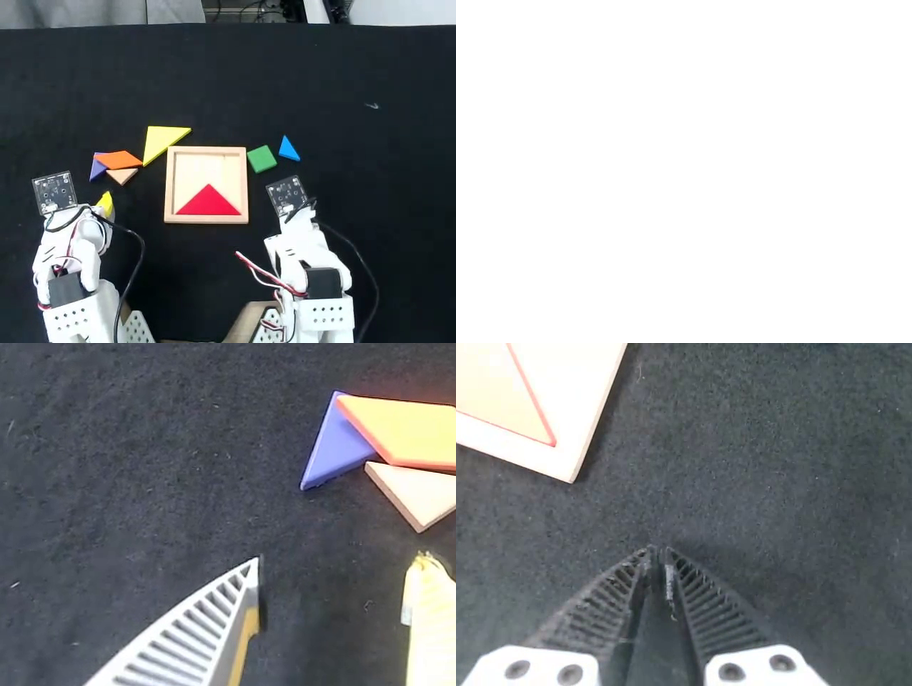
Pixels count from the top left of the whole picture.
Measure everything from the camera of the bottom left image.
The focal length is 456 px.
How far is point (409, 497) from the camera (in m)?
0.18
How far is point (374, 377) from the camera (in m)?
0.21
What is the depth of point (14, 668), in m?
0.16
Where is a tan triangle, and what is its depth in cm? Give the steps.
Location: (425, 493)
Edges: (417, 532), (427, 471)
Span in the image = sqrt((427 - 417)^2 + (532 - 471)^2) = 62 px
True span: about 2.5 cm
Distance = focal length * true span / span in the image = 456 * 2.5 / 62 = 18.4 cm
